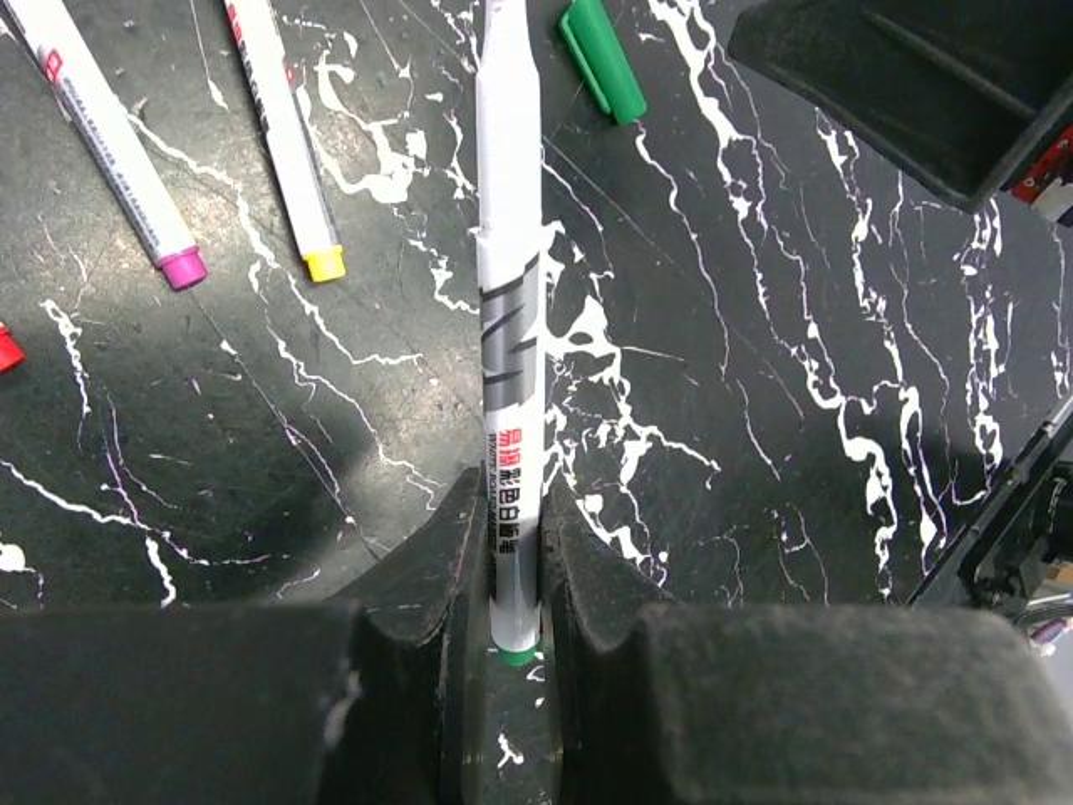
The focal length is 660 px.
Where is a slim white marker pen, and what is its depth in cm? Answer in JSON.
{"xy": [508, 83], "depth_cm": 7.8}
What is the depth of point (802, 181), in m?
0.277
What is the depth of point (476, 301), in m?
0.205
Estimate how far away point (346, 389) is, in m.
0.187
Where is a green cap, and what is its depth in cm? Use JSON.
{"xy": [587, 29], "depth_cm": 20.5}
